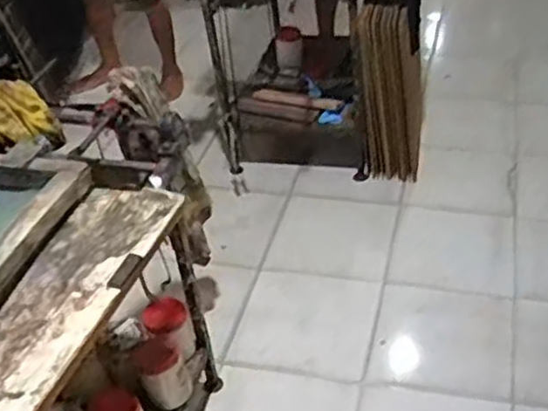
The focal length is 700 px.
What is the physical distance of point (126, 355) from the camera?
1.642 metres

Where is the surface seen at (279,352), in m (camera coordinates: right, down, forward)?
(0.017, 0.441, 2.067)

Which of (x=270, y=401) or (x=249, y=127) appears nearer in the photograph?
(x=270, y=401)

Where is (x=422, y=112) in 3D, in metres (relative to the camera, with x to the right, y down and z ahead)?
(0.560, -0.348, 2.629)

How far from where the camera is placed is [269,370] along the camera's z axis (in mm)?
1915

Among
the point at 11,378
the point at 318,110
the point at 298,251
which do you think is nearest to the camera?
the point at 11,378

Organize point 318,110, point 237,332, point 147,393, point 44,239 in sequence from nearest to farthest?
point 44,239, point 147,393, point 237,332, point 318,110

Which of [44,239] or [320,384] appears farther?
[320,384]

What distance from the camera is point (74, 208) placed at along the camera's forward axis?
1.308m

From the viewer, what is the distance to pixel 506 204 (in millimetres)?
2480

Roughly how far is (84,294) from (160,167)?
376 millimetres

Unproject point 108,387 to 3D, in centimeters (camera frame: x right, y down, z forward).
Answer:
(-38.4, 42.7, 164.3)

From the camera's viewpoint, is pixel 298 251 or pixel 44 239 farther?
pixel 298 251

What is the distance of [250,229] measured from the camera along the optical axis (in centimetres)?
243.5

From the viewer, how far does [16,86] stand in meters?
1.530

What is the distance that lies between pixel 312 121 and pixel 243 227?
53.1 cm

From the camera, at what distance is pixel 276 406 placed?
1.896 meters

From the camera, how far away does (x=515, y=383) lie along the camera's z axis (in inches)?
72.70

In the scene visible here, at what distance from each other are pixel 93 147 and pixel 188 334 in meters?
0.484

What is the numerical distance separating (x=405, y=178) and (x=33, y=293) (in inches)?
69.35

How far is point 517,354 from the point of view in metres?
1.884

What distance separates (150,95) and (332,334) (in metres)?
0.863

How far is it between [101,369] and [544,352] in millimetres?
1180
